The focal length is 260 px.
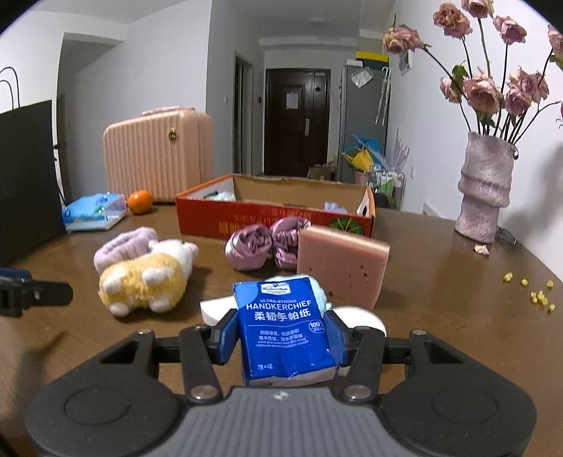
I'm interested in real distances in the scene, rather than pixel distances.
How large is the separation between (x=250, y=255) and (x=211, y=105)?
9.672 feet

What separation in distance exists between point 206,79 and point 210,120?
2.377m

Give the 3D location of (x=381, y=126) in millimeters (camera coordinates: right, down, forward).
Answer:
(1148, -1474, 2624)

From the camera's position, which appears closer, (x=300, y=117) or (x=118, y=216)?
(x=118, y=216)

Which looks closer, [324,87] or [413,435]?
[413,435]

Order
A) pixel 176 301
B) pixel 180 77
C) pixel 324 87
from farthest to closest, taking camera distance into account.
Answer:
pixel 324 87
pixel 180 77
pixel 176 301

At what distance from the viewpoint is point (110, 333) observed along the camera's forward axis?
22.4 cm

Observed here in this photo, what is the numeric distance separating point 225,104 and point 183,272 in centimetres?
335.2

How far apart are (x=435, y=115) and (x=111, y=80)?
12.318 ft

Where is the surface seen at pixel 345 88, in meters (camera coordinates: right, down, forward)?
(0.723, -1.892, 2.499)

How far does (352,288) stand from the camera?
0.930 ft

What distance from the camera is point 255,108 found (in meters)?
4.001

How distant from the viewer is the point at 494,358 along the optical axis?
0.194 m

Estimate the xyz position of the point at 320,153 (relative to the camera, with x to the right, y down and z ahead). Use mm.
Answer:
(709, -1870, 4578)

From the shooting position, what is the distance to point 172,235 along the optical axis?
45.1cm

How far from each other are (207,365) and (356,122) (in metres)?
3.139

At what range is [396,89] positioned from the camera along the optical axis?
6.733ft

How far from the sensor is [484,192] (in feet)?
1.395

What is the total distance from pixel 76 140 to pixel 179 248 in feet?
14.419

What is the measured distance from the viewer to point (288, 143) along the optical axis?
4605mm

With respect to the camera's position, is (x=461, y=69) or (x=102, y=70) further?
(x=102, y=70)

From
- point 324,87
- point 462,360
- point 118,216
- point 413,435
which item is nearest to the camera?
point 413,435

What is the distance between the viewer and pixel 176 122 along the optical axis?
0.518 meters
